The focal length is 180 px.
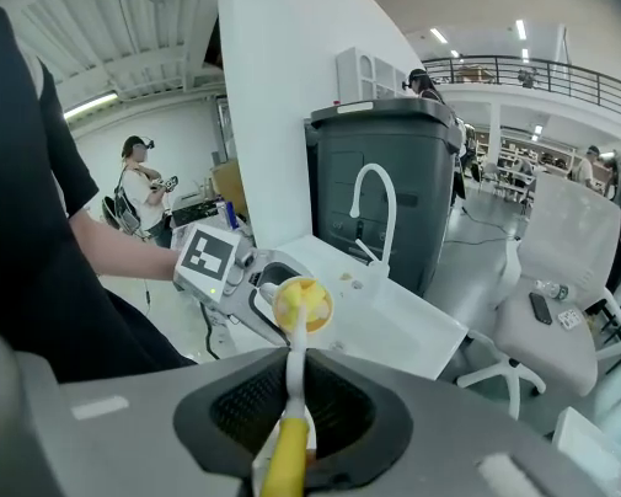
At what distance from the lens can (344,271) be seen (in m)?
0.63

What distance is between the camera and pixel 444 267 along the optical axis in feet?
4.72

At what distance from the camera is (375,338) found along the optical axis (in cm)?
40.6

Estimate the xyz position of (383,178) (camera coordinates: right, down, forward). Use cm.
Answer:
(15.6, -15.0, 37.7)

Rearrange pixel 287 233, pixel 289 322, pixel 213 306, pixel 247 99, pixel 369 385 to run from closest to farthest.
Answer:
pixel 369 385 < pixel 289 322 < pixel 213 306 < pixel 247 99 < pixel 287 233

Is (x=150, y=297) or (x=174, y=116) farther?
(x=174, y=116)

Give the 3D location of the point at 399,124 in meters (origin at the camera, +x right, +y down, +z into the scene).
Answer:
(0.283, -0.393, 0.506)

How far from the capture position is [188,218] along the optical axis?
1501 mm

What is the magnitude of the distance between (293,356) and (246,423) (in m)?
0.04

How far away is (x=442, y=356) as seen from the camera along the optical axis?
32.6cm

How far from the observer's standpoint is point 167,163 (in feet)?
9.25

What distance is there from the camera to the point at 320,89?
153.9 cm

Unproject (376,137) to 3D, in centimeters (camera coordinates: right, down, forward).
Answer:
(22.6, -37.7, 56.6)

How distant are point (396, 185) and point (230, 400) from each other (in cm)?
68.7

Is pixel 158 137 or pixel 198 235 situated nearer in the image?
pixel 198 235

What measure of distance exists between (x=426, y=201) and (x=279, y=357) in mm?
665

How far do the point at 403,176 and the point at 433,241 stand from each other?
0.28 m

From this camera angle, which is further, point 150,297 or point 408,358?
point 150,297

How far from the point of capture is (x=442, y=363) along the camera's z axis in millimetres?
313

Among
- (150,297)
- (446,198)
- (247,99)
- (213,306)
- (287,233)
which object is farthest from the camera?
(150,297)

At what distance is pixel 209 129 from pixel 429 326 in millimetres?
4273

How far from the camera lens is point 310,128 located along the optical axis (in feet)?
2.50

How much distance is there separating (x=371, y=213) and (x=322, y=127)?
40.4 centimetres
